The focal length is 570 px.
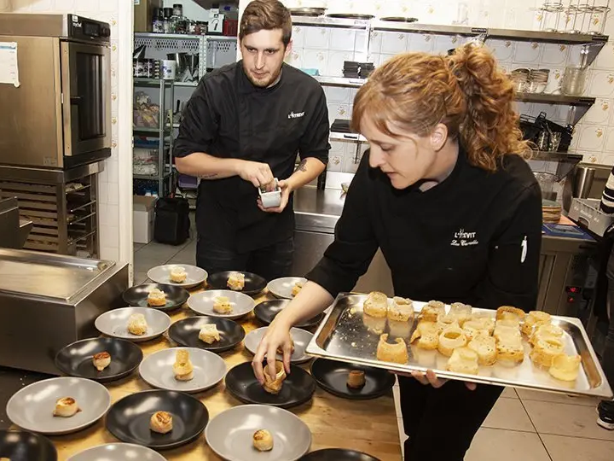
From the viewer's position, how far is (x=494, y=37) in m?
3.67

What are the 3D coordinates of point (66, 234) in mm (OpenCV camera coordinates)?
(-1523, 25, 3486)

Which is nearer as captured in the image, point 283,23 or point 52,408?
point 52,408

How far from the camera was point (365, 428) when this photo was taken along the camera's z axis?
4.41ft

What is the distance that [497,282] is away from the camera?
1.52 meters

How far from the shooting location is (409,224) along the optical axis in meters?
1.56

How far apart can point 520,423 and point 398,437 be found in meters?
1.95

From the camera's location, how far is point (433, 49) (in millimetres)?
3996

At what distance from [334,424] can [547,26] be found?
344 cm

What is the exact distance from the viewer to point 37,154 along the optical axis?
131 inches

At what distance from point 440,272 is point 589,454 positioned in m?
1.84

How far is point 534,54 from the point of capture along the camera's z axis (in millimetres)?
3961

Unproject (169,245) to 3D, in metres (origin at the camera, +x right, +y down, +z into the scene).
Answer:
(-1.31, 0.14, 5.32)

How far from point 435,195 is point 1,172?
115 inches

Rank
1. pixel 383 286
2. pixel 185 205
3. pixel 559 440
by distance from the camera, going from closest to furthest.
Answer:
pixel 559 440, pixel 383 286, pixel 185 205

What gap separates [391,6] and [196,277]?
2.64m

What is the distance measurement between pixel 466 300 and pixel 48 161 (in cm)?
269

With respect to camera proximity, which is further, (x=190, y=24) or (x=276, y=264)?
(x=190, y=24)

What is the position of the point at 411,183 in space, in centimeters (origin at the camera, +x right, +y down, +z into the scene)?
(25, -11, 138)

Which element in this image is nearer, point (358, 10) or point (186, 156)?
point (186, 156)

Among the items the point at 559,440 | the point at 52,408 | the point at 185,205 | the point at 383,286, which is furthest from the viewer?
the point at 185,205

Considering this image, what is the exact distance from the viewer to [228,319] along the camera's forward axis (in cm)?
177

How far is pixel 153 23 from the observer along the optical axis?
5.66m
